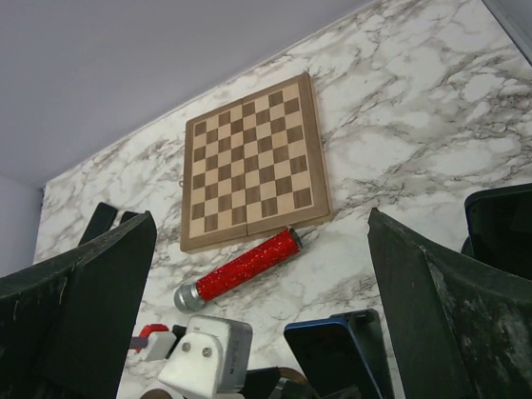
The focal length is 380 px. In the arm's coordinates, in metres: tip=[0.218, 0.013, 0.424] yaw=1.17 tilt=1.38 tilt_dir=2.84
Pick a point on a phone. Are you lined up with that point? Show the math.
Phone: at (325, 347)
Going straight down, the gripper lands at: (421, 321)
Error right in the picture ≈ -0.081 m
Error up in the picture ≈ -0.032 m
Picture right, in the arm's axes = (cos(yaw), sin(yaw)) = (cos(1.17), sin(1.17)) = (0.390, 0.921)
Picture up, in the arm's axes = (-sin(yaw), cos(yaw)) = (-0.921, 0.390)
Move = error right * picture right + error up * picture up = -0.081 * (0.390, 0.921) + (-0.032) * (-0.921, 0.390) = (-0.002, -0.087) m
Goal = tip + move = (0.218, 0.013) + (-0.002, -0.087) = (0.216, -0.074) m
Length of the move = sqrt((-0.002)^2 + (-0.087)^2) = 0.087 m
Lined up (within 0.02 m)? 0.087 >= 0.02, so no
